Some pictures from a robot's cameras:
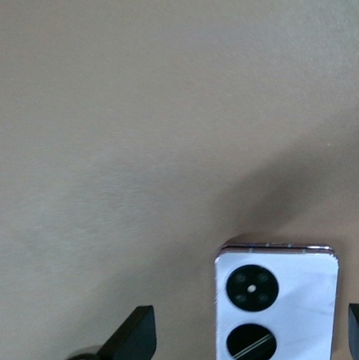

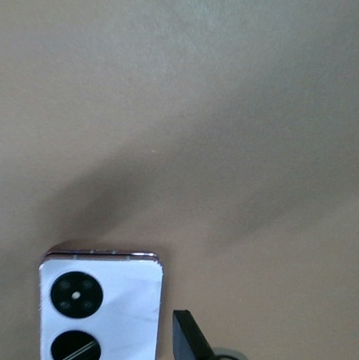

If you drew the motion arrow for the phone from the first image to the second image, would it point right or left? left
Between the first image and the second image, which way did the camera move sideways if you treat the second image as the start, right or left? left
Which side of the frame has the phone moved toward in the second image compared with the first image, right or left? left
